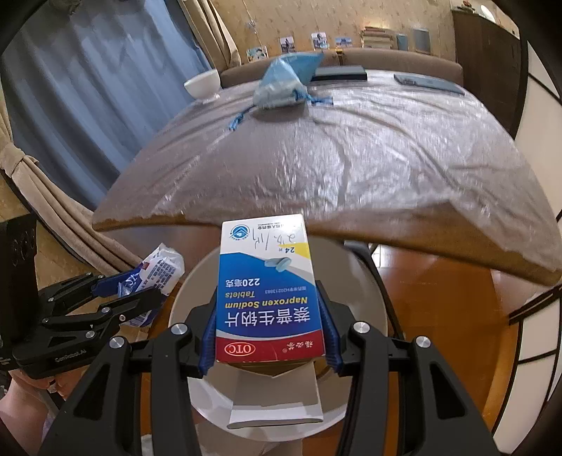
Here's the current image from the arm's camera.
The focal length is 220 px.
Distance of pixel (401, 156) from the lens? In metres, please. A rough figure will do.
roughly 0.16 m
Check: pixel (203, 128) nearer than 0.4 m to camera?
yes
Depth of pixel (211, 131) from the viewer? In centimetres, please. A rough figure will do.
roughly 30 cm
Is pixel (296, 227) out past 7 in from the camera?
no
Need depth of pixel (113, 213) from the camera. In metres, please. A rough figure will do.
roughly 0.27 m
